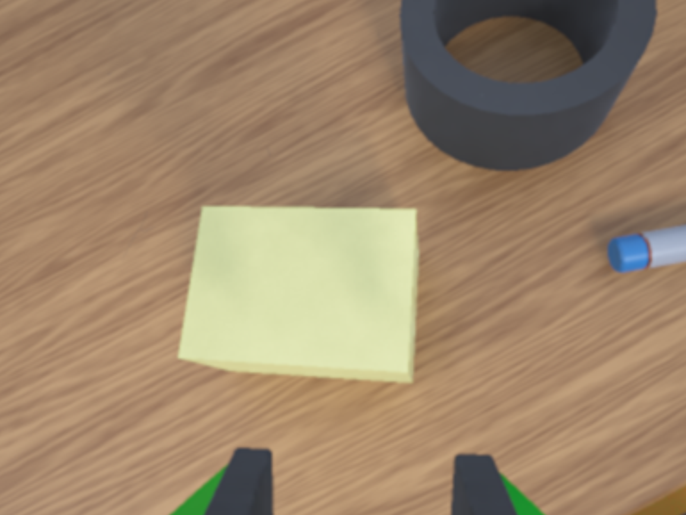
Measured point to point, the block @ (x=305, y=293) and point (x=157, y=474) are 12.0 cm apart.
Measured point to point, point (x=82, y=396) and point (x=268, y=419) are 9.5 cm apart.
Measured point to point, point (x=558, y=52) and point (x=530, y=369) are 16.4 cm apart.
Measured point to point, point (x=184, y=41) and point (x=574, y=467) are 30.3 cm apart.
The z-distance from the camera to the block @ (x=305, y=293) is 19.2 cm.
